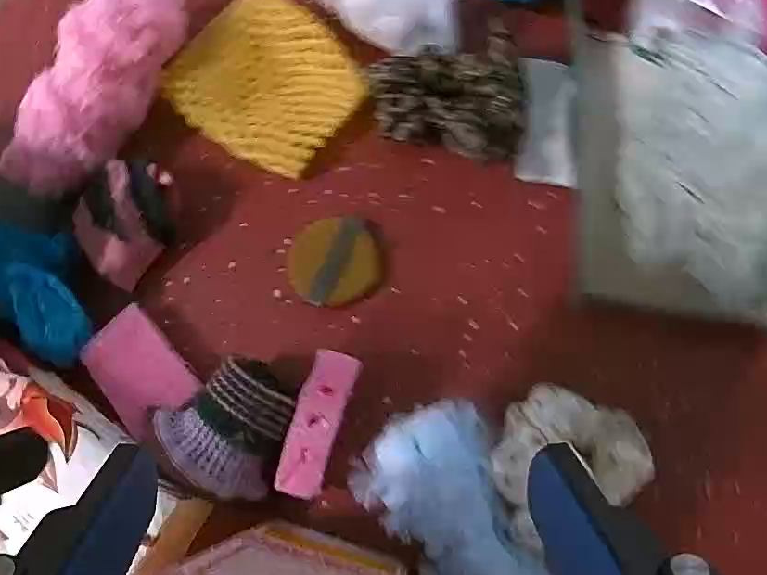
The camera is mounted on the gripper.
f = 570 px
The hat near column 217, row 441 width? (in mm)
Approximately 62 millimetres.
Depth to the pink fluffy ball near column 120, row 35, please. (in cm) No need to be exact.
Depth: 29 centimetres.
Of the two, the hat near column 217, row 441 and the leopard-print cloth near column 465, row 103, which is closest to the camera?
It's the hat.
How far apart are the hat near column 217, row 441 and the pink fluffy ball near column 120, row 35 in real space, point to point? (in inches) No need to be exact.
My estimate is 9 inches.
